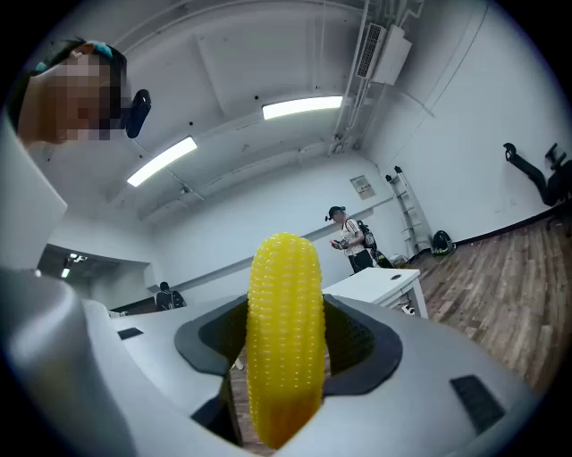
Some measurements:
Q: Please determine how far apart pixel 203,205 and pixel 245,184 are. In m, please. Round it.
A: 1.0m
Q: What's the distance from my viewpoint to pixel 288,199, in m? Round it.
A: 2.6m
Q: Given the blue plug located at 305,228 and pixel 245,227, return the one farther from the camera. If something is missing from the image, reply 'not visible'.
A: not visible
